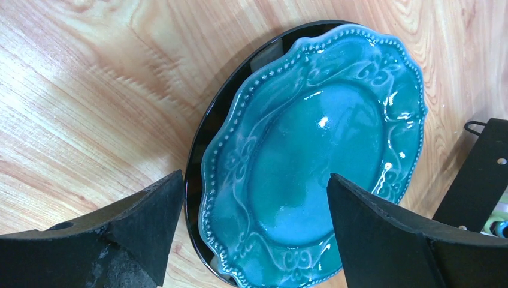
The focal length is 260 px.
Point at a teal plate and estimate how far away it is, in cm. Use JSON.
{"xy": [327, 114], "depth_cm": 18.7}
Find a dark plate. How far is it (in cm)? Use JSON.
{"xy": [275, 47], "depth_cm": 15.3}
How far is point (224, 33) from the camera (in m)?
0.161
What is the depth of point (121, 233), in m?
0.077
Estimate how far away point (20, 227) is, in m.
0.141
